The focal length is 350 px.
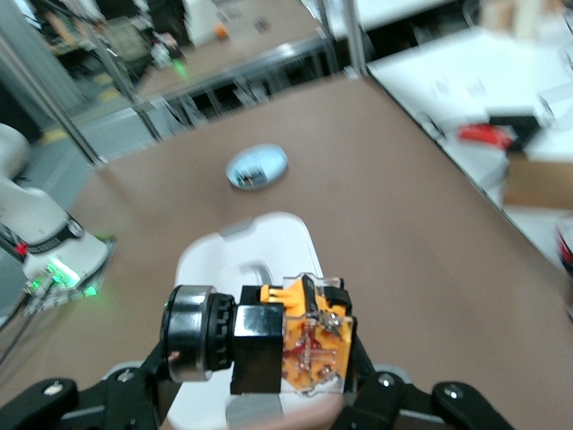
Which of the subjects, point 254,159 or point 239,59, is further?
point 239,59

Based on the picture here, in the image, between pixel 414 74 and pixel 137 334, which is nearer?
pixel 137 334

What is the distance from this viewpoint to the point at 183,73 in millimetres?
2124

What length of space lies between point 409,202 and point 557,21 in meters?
1.03

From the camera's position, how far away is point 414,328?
0.56 metres

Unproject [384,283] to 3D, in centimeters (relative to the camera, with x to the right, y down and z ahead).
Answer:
(17.8, 12.4, 64.2)

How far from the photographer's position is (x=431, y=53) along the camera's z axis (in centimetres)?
132.7

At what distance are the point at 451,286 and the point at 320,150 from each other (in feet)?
1.88

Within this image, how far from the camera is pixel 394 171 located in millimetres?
871

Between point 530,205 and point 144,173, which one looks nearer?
point 530,205

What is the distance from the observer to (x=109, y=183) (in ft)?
4.23

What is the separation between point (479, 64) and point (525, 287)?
899 millimetres

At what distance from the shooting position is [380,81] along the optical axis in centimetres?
126.1

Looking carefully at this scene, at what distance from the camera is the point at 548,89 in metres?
0.94

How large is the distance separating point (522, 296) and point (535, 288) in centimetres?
2.6

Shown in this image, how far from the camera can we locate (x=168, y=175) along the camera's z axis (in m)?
1.20

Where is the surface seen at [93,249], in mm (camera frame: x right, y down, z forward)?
(-523, 89, 922)

